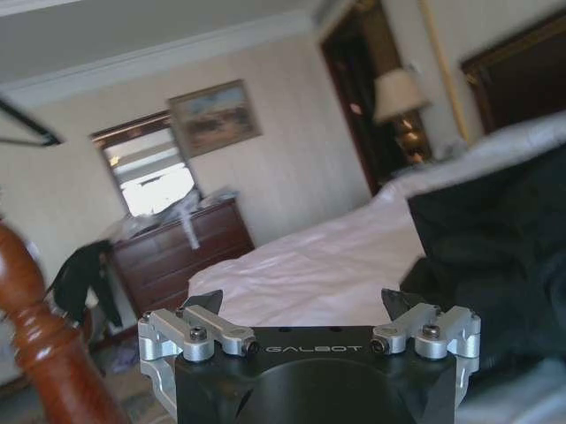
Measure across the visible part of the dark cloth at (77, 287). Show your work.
Real span ~ 42.3 cm
Edges: (53, 291), (109, 283)
Span in the image = sqrt((109 - 53)**2 + (291 - 283)**2) = 57 px
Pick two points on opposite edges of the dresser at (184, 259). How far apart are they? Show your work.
Real span ~ 114.3 cm
Edges: (123, 284), (248, 234)
Span in the image = sqrt((248 - 123)**2 + (284 - 234)**2) = 135 px
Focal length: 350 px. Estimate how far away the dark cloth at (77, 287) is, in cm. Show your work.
Depth = focal length * real span / span in the image = 350 * 42.3 / 57 = 259.7 cm
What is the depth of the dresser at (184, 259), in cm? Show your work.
Depth = focal length * real span / span in the image = 350 * 114.3 / 135 = 296.3 cm
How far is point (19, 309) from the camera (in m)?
0.498
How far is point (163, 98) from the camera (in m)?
3.431
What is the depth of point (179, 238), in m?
3.023
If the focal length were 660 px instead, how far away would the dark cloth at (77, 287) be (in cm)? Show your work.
Depth = focal length * real span / span in the image = 660 * 42.3 / 57 = 489.8 cm
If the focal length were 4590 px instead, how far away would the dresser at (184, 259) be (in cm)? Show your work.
Depth = focal length * real span / span in the image = 4590 * 114.3 / 135 = 3886.2 cm
